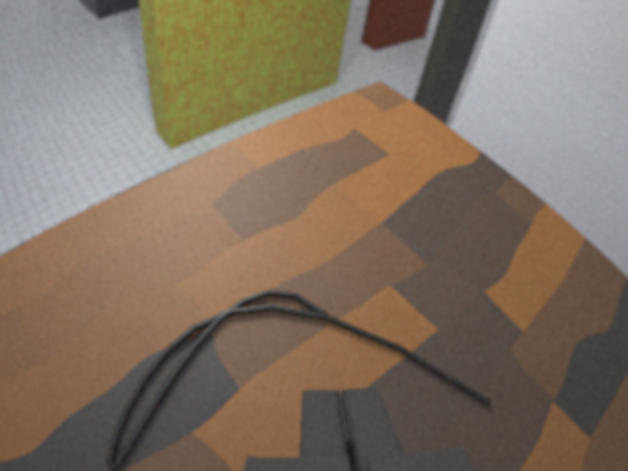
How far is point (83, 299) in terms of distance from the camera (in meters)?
0.212

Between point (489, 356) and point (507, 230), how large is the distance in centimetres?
10.4

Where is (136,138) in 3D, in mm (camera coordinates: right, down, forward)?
(-677, -370, 1488)

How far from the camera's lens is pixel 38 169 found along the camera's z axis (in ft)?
4.361

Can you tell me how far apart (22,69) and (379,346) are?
2.370 m

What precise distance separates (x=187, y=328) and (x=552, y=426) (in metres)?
0.212

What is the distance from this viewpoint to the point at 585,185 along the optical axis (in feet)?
1.640

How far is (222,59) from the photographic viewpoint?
1.342 meters

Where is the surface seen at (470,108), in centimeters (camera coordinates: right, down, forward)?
(23.8, -19.0, 59.4)

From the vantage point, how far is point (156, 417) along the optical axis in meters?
0.181

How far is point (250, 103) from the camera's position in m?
1.584

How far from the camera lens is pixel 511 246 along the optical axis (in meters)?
0.279

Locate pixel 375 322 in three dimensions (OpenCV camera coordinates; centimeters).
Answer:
(3.4, 4.8, 23.0)

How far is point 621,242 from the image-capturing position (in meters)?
0.488

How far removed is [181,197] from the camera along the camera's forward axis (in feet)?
0.876
